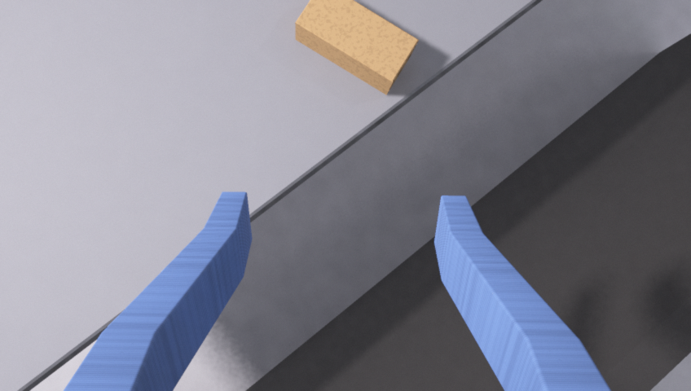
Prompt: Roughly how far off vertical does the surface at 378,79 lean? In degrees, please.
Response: around 0°

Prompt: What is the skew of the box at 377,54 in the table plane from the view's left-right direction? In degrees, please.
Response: around 31°

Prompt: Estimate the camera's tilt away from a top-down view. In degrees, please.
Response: around 9°

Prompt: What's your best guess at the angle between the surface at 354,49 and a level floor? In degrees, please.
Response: around 0°

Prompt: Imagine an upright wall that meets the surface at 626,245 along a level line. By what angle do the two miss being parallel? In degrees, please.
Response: around 0°

